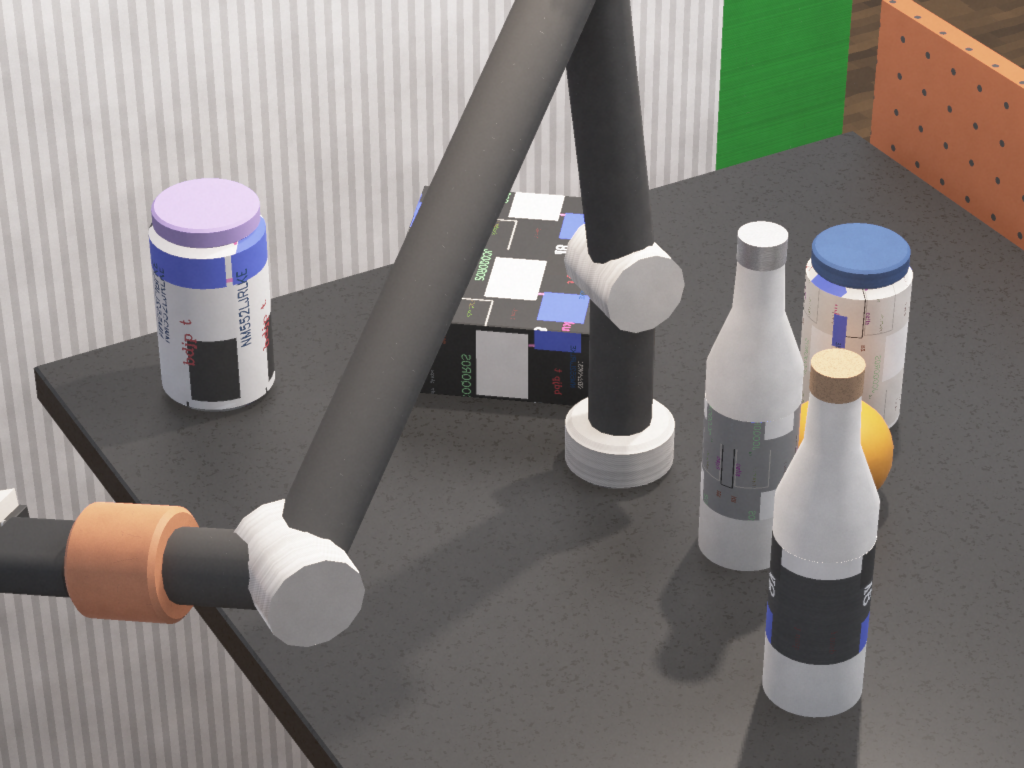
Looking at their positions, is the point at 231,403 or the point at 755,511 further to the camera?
the point at 231,403

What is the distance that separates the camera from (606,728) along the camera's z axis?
1.541 metres

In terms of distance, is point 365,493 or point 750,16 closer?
point 365,493

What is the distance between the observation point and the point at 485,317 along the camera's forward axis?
71.06 inches

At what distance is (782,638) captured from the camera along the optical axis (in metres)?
1.529

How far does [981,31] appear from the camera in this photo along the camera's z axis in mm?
4236

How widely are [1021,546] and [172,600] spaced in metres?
0.576

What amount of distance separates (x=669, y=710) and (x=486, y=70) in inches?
15.48

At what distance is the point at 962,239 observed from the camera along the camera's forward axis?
6.605 ft

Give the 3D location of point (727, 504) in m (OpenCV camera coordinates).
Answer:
(0.135, 0.076, 1.642)

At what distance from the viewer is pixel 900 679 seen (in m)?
1.578

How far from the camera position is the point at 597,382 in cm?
171.7

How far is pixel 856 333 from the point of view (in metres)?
1.734

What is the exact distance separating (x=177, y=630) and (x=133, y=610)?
0.926 meters

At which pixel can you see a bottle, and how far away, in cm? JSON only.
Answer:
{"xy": [823, 551], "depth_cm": 148.1}

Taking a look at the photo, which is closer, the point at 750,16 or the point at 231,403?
the point at 231,403

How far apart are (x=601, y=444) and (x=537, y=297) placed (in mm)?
149

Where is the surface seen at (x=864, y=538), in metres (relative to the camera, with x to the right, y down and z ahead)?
(0.200, 0.088, 1.485)
